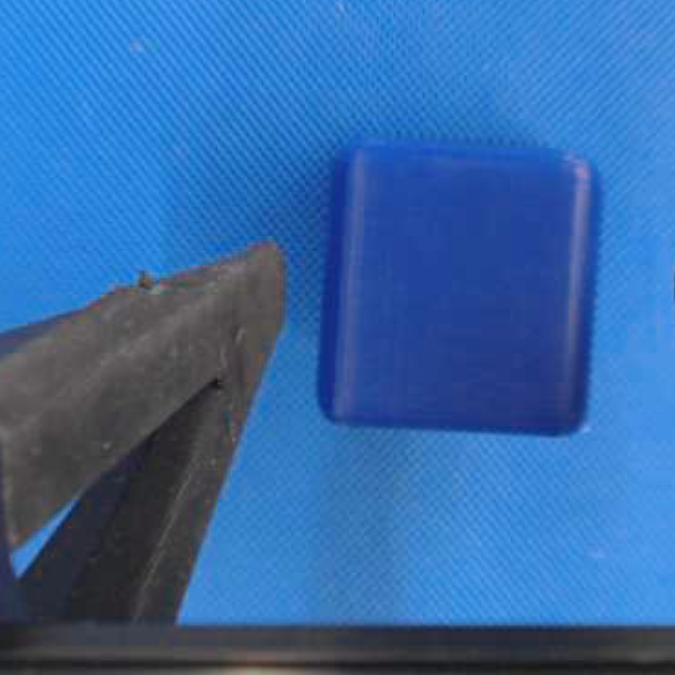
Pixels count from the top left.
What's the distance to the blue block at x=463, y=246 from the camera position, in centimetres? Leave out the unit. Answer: 15.1
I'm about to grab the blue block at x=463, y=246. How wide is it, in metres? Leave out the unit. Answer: 0.034
